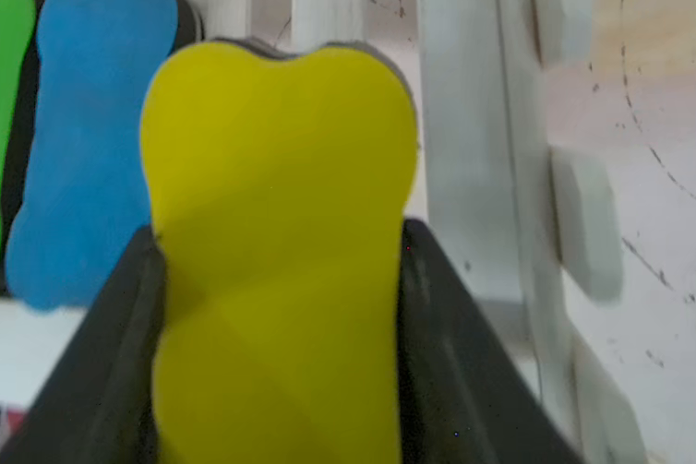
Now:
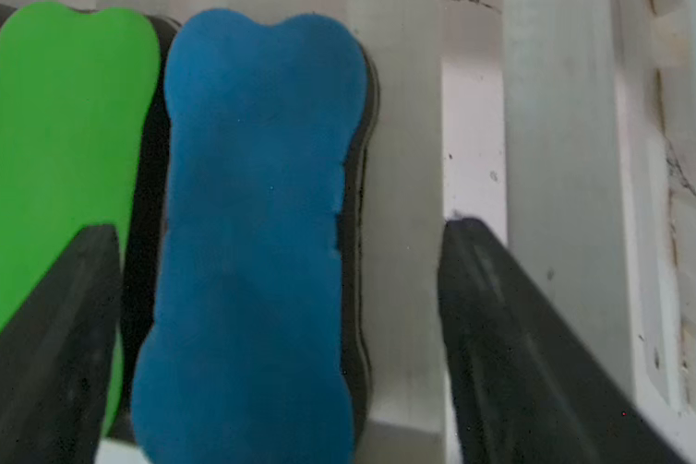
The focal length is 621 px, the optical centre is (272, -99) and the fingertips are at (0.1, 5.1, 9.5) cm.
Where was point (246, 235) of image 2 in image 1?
[91, 135]
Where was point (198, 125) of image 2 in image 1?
[60, 61]
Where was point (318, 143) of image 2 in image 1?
[143, 64]
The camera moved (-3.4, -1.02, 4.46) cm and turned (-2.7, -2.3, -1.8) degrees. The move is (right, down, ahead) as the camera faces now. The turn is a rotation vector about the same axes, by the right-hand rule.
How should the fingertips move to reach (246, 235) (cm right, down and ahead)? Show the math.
Same point in image 1: (91, 135)
Lens distortion: small
With the camera's turn undone = (91, 135) rotated by (2.7, 2.3, 1.8) degrees = (114, 95)
Shift in y = 95 − 235 = -140 px
Pixels from centre = 95 − (-99) = 194 px
Depth = (focal length × move down − pixels from centre × move ahead) / shift = (621 × (-1.02) − 194 × 4.46) / (-140) = (-633.42 − 865.24) / (-140) = -1498.66 / (-140) = 10.7 cm
Right of the camera ≈ -0.4 cm
Down from the camera ≈ 5.4 cm
Offset = (right, down, depth) − fingertips = (-0.4, 5.4, 10.7) − (0.1, 5.1, 9.5) = (-0.5, 0.3, 1.2) cm
Between the fingers? maybe
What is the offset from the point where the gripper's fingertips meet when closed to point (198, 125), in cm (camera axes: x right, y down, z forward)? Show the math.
Same point in image 1: (60, 61)
Lens distortion: small
With the camera's turn undone = (60, 61) rotated by (2.7, 2.3, 1.8) degrees = (85, 22)
Shift in x = 85 − 198 = -113 px
Pixels from centre = 85 − 272 = -187 px
Depth = (focal length × move right − pixels from centre × move ahead) / shift = (621 × (-3.4) − (-187) × 4.46) / (-113) = (-2111.4 − (-834.02)) / (-113) = -1277.38 / (-113) = 11.3 cm
Right of the camera ≈ -1.4 cm
Down from the camera ≈ 3.8 cm
Offset = (right, down, depth) − fingertips = (-1.4, 3.8, 11.3) − (0.1, 5.1, 9.5) = (-1.5, -1.3, 1.8) cm
Between the fingers? no
